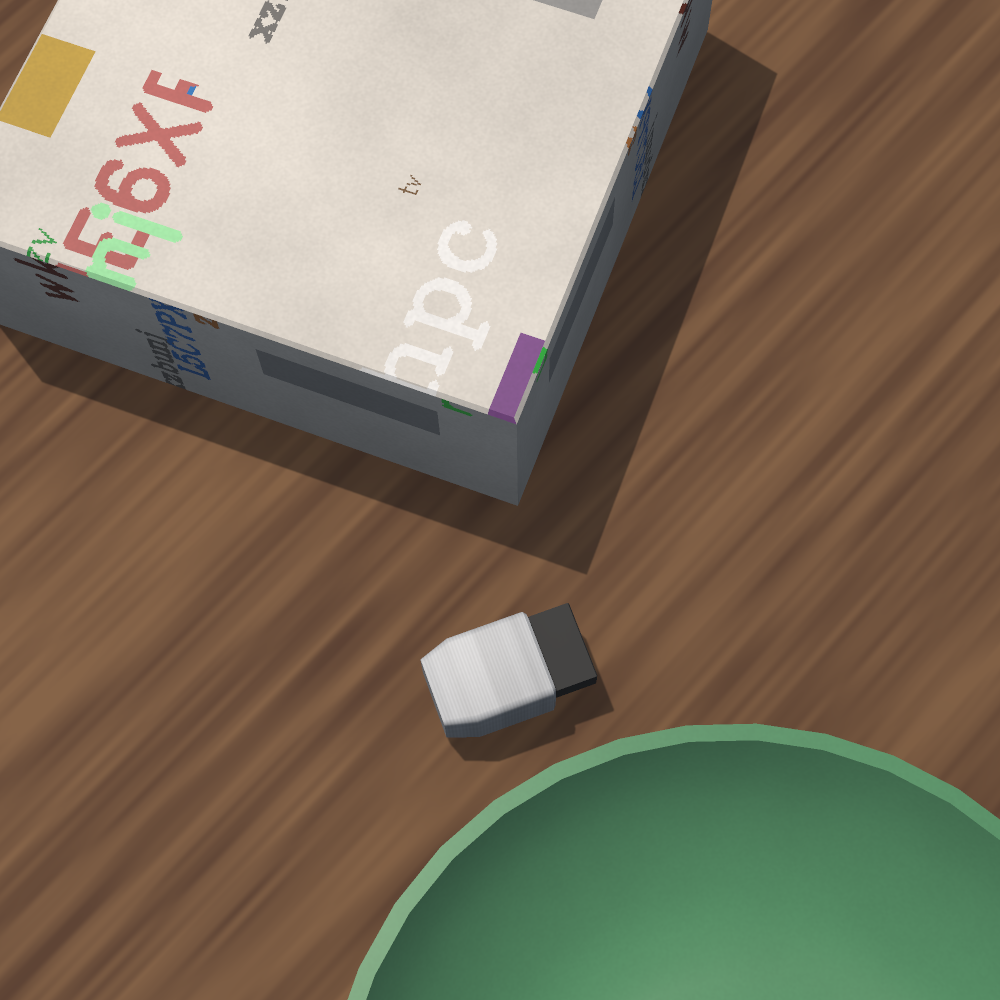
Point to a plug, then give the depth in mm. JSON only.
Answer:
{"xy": [507, 671], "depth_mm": 355}

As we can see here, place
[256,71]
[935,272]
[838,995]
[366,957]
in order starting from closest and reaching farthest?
1. [366,957]
2. [838,995]
3. [256,71]
4. [935,272]

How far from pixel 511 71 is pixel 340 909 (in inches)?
6.42

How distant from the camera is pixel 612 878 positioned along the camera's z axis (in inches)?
13.56

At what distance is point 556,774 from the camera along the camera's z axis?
13.07 inches

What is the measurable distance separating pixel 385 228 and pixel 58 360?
8.4 centimetres

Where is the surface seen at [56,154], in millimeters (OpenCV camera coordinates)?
(-84, -66, 359)

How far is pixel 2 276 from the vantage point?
368mm

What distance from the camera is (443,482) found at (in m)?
0.383

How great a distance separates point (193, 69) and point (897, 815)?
193 millimetres

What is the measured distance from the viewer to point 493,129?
0.360 meters

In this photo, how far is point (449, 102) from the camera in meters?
0.362

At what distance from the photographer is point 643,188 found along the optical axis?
1.321ft

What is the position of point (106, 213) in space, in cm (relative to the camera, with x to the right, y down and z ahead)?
(-7.4, -5.4, 35.5)

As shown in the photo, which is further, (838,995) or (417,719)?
(417,719)

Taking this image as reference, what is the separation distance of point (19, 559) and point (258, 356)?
68 mm

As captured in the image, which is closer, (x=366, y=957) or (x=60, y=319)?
(x=366, y=957)

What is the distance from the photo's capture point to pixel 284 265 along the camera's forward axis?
0.350m
